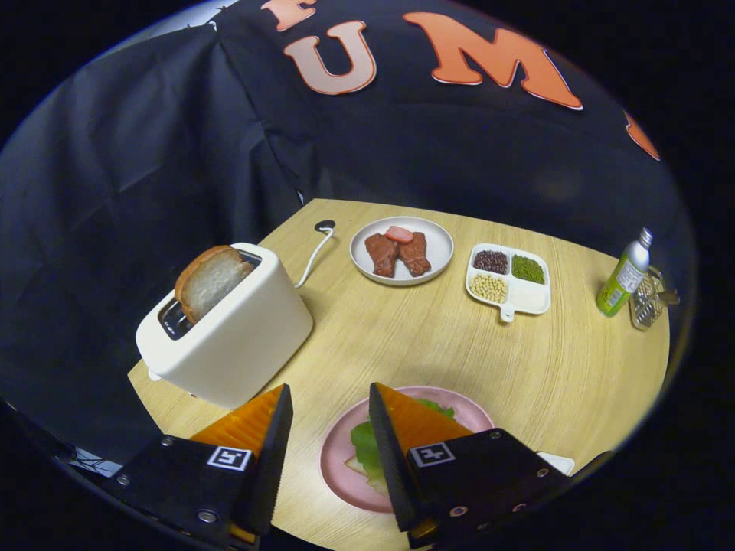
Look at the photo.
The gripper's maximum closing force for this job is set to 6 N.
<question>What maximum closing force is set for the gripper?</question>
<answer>6 N</answer>
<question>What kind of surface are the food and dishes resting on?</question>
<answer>They are on a light wood-grain tabletop.</answer>
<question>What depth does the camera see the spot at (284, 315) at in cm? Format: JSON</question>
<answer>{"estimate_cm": 30.9}</answer>
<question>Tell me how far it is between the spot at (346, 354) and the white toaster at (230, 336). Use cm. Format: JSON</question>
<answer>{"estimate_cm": 17.9}</answer>
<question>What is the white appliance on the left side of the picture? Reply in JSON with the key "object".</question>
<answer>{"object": "toaster"}</answer>
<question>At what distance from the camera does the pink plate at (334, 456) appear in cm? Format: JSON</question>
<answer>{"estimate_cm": 21.5}</answer>
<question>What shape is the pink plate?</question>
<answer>The pink plate is round.</answer>
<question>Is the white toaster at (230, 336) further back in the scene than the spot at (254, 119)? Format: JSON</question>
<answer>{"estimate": false}</answer>
